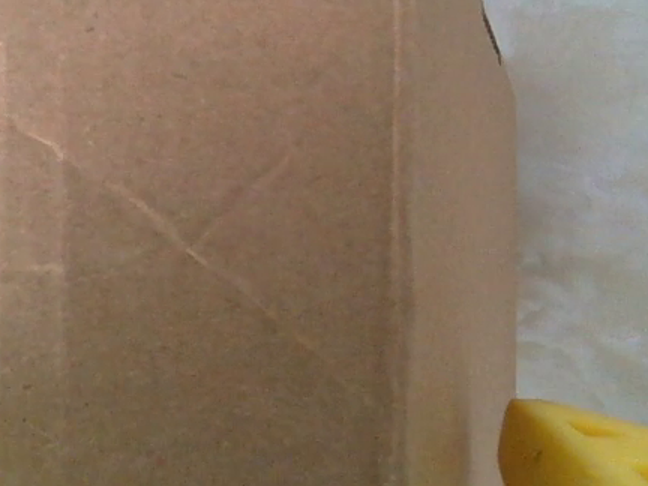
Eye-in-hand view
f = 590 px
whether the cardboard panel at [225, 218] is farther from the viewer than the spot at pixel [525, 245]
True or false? False.
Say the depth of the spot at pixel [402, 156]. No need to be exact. Around 6 centimetres.
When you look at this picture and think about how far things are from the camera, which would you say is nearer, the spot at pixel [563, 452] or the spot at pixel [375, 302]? The spot at pixel [375, 302].
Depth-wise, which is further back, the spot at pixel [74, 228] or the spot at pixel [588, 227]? The spot at pixel [588, 227].
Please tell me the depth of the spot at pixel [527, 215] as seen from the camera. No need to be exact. Around 23 centimetres.
